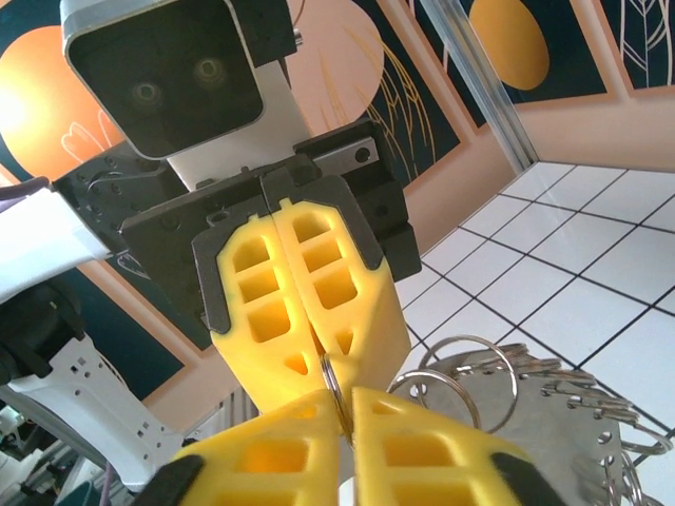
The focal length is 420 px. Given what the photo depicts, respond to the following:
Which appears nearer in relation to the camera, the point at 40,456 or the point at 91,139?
the point at 91,139

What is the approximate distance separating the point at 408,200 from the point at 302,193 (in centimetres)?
72.1

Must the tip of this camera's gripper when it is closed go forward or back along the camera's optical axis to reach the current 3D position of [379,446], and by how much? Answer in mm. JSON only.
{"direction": "back", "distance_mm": 26}

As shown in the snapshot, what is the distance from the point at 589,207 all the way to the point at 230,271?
2.073 feet

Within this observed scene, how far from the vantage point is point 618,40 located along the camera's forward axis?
1.703 feet

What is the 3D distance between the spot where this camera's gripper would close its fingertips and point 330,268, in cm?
3.9

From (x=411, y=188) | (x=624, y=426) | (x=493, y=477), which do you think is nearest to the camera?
(x=493, y=477)

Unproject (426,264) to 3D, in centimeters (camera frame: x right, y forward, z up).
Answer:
(16.5, 76.8, -1.2)

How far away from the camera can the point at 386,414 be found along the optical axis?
7.8 centimetres

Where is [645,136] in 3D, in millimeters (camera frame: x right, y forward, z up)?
(432, 576, 169)

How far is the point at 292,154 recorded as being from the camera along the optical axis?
0.529 ft

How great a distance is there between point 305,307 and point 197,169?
77 mm

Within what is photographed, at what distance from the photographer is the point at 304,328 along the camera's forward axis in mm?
106

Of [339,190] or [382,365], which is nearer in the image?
[382,365]

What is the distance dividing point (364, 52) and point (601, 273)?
529 millimetres

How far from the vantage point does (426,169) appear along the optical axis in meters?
0.821

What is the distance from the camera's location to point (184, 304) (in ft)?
0.528

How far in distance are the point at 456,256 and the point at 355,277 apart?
25.45 inches

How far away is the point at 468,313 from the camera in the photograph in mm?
591

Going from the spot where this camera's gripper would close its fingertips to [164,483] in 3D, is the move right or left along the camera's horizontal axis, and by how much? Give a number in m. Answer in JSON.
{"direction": "left", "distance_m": 0.026}

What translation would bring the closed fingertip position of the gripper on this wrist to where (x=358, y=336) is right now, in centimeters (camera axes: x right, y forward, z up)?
(0.3, 0.9, 1.5)

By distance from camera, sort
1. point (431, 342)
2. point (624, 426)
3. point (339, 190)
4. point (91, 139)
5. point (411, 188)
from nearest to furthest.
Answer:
point (339, 190), point (624, 426), point (431, 342), point (91, 139), point (411, 188)

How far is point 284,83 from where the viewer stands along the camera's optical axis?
0.136 metres

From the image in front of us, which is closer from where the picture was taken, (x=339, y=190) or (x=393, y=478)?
(x=393, y=478)

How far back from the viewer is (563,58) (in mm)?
610

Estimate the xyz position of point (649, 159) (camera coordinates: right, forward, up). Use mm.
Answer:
(449, 593, 140)

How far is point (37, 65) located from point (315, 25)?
1.446 ft
